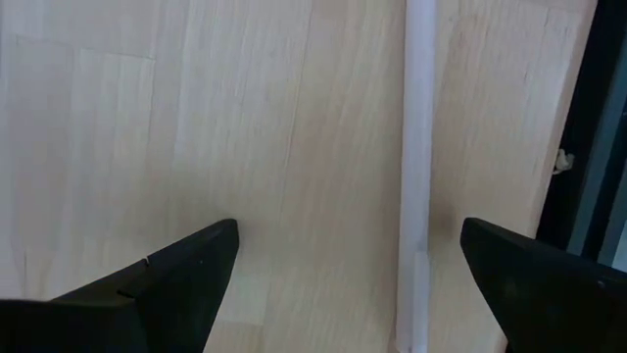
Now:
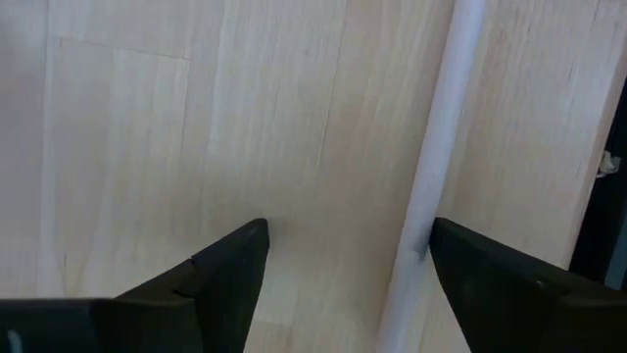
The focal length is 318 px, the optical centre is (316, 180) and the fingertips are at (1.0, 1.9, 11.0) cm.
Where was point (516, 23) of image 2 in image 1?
[475, 27]
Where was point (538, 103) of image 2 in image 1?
[497, 105]
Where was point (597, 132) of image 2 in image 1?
[551, 133]
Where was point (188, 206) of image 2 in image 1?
[155, 208]
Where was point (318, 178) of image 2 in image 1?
[287, 179]
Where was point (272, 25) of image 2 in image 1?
[238, 27]
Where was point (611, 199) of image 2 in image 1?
[569, 195]
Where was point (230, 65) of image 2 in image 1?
[196, 65]
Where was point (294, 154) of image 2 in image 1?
[262, 155]
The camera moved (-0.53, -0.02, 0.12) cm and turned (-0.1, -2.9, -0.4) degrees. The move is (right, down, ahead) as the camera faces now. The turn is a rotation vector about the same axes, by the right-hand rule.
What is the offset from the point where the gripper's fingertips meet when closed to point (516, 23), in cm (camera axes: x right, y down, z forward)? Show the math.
In image 1: (475, 27)
Lens distortion: small
With the camera's turn undone = (475, 27) rotated by (0.1, 2.9, 0.4) degrees = (497, 23)
Parallax in x = 497 - 516 = -19 px
Pixels from centre = 497 - 316 = 181 px
Depth = (focal length · move right - pixels from centre · move ahead) / parallax = (318 · (-0.53) - 181 · 0.12) / (-19) = (-168.54 - 21.72) / (-19) = -190.26 / (-19) = 10.0 cm
Right of the camera = (x - centre x) · depth / focal length = (516 - 316) · 10.0 / 318 = 6.3 cm
Down from the camera = (y - centre y) · depth / focal length = (23 - 180) · 10.0 / 318 = -4.9 cm
Offset = (right, down, depth) - fingertips = (6.3, -4.9, 10.0) - (1.0, 1.9, 11.0) = (5.3, -6.8, -1.0) cm
Would closing now pinch that exact spot? no
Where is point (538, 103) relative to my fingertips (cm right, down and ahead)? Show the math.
In image 1: (497, 105)
Lens distortion: small, but the parallax is too slight for a reliable depth
Depth by eye ≈ 10.0 cm
Right of the camera = (x - centre x) · depth / focal length = (538 - 316) · 10.0 / 318 = 7.0 cm
Down from the camera = (y - centre y) · depth / focal length = (103 - 180) · 10.0 / 318 = -2.4 cm
Offset = (right, down, depth) - fingertips = (7.0, -2.4, 10.0) - (1.0, 1.9, 11.0) = (6.0, -4.3, -1.0) cm
Would closing now pinch that exact spot? no
